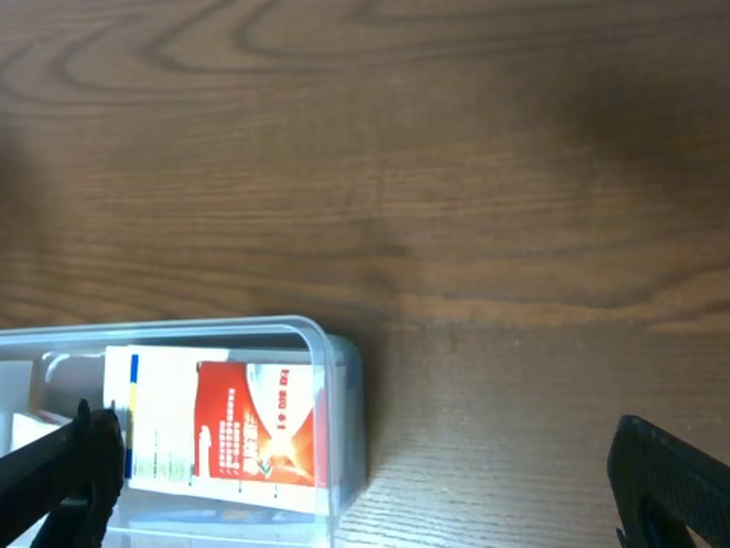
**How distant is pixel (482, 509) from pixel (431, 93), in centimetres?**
I get 28.0 cm.

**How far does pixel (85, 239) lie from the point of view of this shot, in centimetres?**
Close to 43.3 cm.

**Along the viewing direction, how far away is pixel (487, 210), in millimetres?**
Somewhere near 329 mm.

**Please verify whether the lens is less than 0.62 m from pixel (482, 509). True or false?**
true

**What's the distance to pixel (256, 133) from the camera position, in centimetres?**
About 39.3 cm.

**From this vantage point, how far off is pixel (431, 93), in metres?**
Close to 0.352 m.

